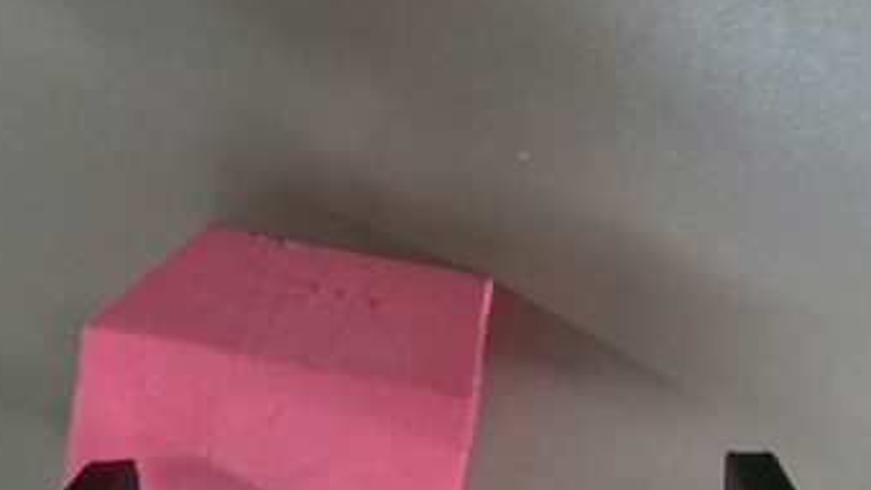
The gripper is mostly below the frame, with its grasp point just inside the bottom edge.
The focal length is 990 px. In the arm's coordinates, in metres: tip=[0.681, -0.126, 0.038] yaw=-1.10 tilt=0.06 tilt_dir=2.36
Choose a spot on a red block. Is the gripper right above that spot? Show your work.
Red block: pixel (284, 384)
Going straight down, the gripper lands at: (434, 473)
Offset right in the picture ≈ -0.020 m
Offset up in the picture ≈ 0.023 m
Picture right, in the arm's axes = (cos(yaw), sin(yaw)) = (cos(-1.10), sin(-1.10)) = (0.454, -0.891)
Picture up, in the arm's axes = (-sin(yaw), cos(yaw)) = (0.891, 0.454)
Move = offset right × picture right + offset up × picture up = -0.020 × (0.454, -0.891) + 0.023 × (0.891, 0.454) = (0.011, 0.028) m
Target = tip + move = (0.681, -0.126) + (0.011, 0.028) = (0.692, -0.098) m
Distance to move = √(0.011² + 0.028²) = 0.030 m
Lined up (within 0.02 m)? 0.030 ≥ 0.02, so no
